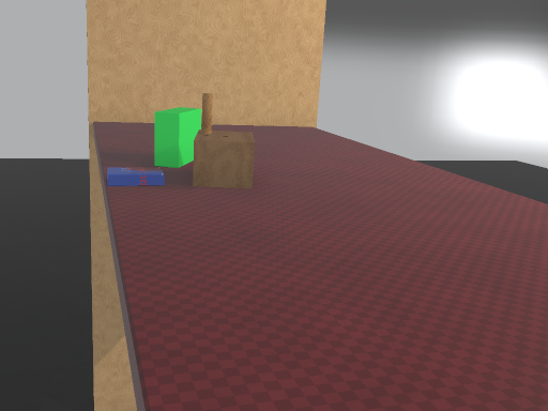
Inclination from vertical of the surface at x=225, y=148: 0 deg
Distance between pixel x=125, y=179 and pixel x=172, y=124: 0.147m
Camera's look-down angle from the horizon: 14 deg
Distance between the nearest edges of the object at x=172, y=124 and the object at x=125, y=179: 0.078m
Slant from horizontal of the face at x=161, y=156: 90 deg
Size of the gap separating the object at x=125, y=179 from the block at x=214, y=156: 0.035m
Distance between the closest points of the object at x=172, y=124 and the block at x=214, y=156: 0.032m
